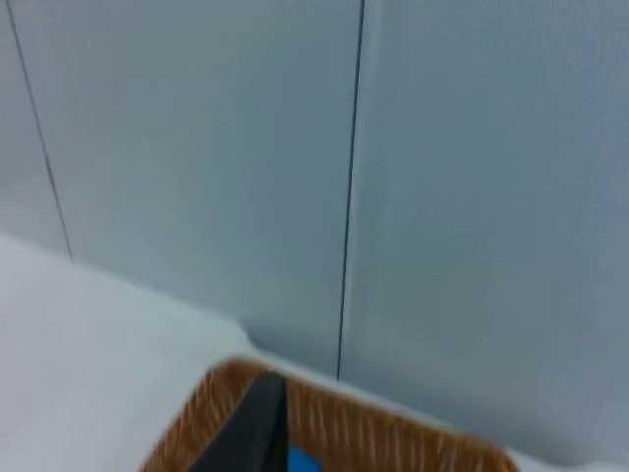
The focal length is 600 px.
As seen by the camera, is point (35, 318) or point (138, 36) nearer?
point (138, 36)

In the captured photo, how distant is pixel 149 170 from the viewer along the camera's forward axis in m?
0.652

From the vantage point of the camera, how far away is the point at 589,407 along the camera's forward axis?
1.858 feet

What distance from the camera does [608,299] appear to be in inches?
19.44

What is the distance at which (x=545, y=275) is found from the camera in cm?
50.7

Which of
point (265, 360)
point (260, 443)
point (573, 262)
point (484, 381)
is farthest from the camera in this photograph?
point (265, 360)

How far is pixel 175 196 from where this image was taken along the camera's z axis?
2.150 feet

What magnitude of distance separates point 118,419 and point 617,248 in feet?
1.613

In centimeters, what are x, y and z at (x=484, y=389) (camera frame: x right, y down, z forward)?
(17.3, 13.9, 61.2)

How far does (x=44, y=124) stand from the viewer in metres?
0.691

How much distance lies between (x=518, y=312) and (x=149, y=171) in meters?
0.404

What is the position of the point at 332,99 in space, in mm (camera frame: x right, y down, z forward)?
(16, -129, 503)

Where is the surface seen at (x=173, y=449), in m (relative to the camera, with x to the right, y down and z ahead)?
(-0.125, 0.176, 0.538)

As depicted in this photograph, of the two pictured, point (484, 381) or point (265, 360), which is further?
point (265, 360)

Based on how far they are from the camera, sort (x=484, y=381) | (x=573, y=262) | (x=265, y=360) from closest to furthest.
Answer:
1. (x=573, y=262)
2. (x=484, y=381)
3. (x=265, y=360)

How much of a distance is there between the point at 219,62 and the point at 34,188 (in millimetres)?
368

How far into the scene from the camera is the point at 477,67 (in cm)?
43.5

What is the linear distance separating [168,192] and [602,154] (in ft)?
1.408

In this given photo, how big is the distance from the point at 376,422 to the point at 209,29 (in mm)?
378

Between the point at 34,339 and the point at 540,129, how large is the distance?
59.3cm

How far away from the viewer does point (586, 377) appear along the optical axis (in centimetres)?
54.9

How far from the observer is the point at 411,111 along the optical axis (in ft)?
1.563
